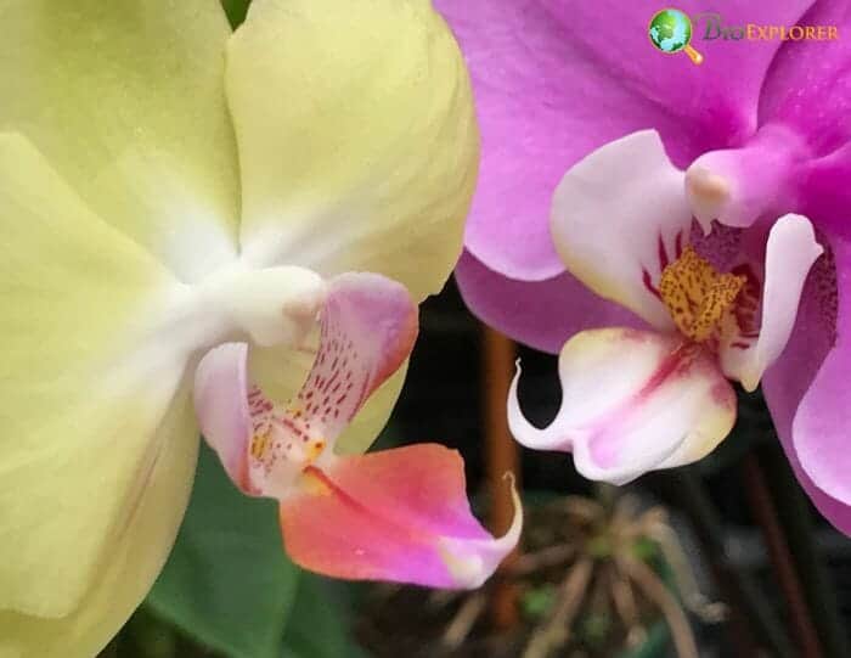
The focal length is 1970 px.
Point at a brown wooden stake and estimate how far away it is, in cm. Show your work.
Pixel: (500, 464)
Edge pixels: (492, 330), (505, 629)
Size in pixels = √((505 - 492)² + (629 - 330)²) = 299 px
Actual size ≈ 5.7 cm
Depth = focal length × actual size / size in pixels = 1970 × 5.7 / 299 = 37.6 cm
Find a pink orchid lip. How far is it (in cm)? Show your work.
Pixel: (359, 488)
Edge pixels: (244, 344), (441, 585)
Size in pixels = √((441 - 244)² + (585 - 344)²) = 311 px
Actual size ≈ 2.7 cm
Depth = focal length × actual size / size in pixels = 1970 × 2.7 / 311 = 17.1 cm
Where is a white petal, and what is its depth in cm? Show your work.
Pixel: (632, 404)
Edge pixels: (508, 416), (734, 397)
Size in pixels = √((734 - 508)² + (416 - 397)²) = 227 px
Actual size ≈ 2.1 cm
Depth = focal length × actual size / size in pixels = 1970 × 2.1 / 227 = 18.2 cm
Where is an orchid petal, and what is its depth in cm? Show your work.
Pixel: (393, 519)
Edge pixels: (281, 510), (519, 534)
Size in pixels = √((519 - 281)² + (534 - 510)²) = 239 px
Actual size ≈ 2.0 cm
Depth = focal length × actual size / size in pixels = 1970 × 2.0 / 239 = 16.5 cm
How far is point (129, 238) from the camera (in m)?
0.165
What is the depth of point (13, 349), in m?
0.156
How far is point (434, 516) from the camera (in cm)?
16.7
